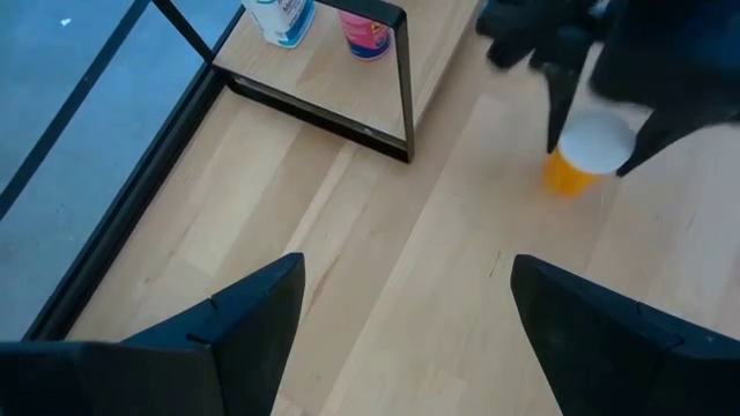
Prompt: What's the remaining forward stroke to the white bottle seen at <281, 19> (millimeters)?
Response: 238mm in the pointing direction.

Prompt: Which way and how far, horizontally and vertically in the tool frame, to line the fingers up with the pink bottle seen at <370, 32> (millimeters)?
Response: The gripper should go 13mm left and 86mm up.

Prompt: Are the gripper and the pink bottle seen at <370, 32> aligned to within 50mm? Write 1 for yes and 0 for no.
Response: 0

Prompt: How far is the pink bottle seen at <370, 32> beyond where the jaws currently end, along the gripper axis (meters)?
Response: Approximately 0.216m.

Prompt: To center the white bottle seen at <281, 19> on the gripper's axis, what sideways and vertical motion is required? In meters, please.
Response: It's 0.085m left and 0.099m up.

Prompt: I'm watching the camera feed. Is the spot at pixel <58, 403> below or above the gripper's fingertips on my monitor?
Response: The spot at pixel <58, 403> appears below the gripper's fingertips in the image.

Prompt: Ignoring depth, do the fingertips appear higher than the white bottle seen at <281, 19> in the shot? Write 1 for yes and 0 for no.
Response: 0.

